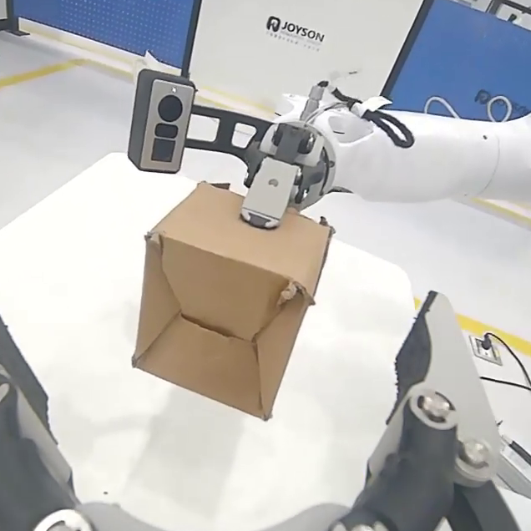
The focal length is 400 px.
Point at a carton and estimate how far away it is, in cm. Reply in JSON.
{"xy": [225, 297], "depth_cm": 18.0}
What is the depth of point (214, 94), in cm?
302.7
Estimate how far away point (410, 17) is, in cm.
242.6
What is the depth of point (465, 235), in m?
2.342
